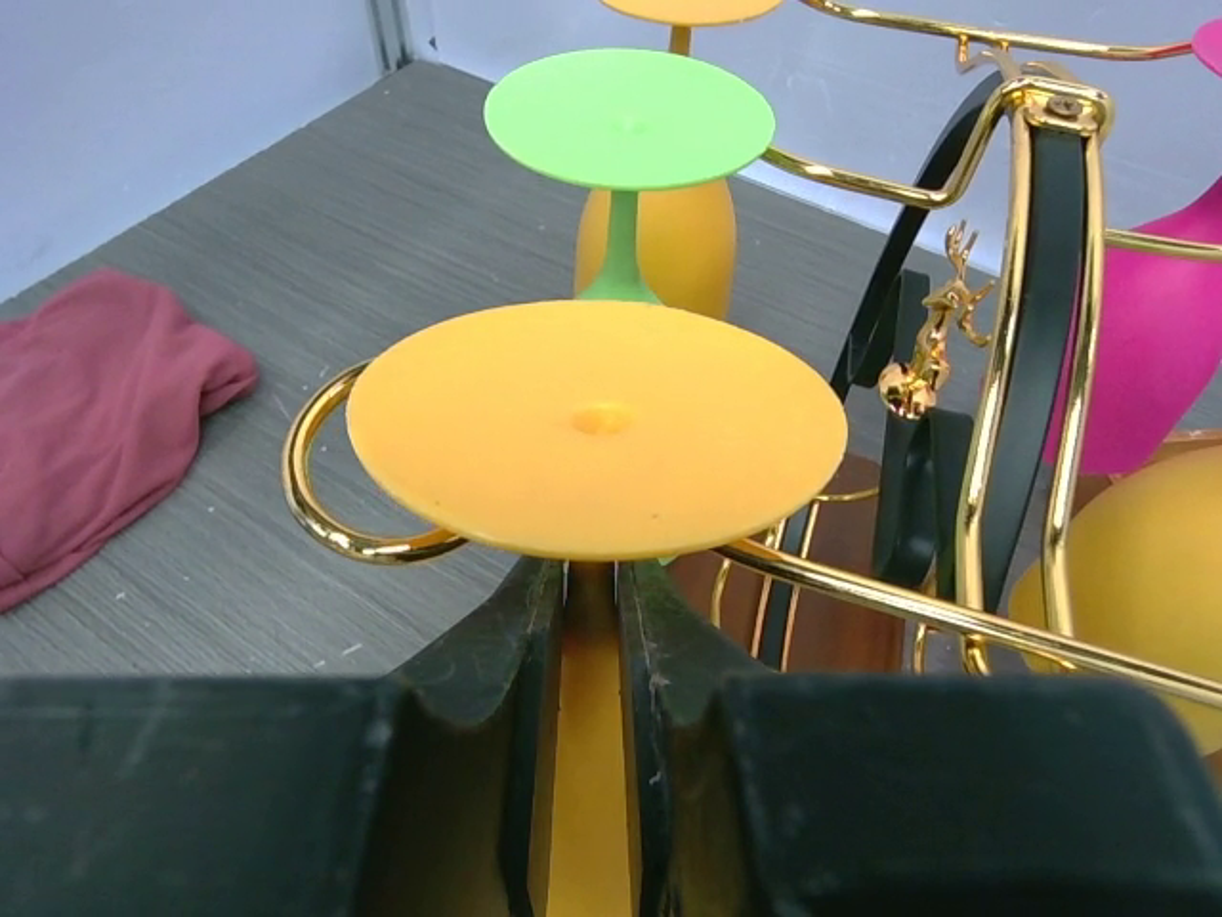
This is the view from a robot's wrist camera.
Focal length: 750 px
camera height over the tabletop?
Approx. 375 millimeters
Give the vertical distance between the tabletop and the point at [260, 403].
Approx. 0 millimeters
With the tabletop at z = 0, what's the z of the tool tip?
Approx. 244 millimeters
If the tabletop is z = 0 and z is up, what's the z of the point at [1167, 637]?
Approx. 163 millimeters
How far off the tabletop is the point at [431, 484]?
Approx. 293 millimeters
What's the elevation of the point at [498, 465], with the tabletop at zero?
Approx. 291 millimeters
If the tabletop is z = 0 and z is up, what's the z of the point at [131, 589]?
Approx. 0 millimeters
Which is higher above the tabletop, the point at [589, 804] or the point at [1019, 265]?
The point at [1019, 265]
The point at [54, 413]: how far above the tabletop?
Approx. 25 millimeters
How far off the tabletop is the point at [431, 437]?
Approx. 291 millimeters
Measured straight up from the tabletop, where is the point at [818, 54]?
Approx. 104 millimeters
